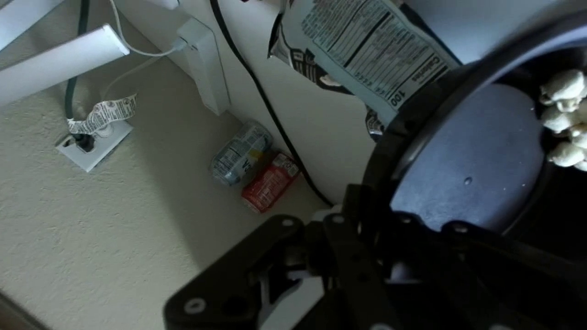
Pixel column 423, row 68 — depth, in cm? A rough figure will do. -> 23cm.
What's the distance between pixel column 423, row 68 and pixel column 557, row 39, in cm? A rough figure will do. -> 12cm.
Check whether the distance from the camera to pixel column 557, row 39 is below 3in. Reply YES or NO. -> NO.
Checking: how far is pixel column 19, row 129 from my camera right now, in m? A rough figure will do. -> 0.58m.
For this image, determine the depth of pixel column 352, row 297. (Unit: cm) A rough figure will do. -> 8cm.
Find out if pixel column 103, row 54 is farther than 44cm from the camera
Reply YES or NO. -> NO.
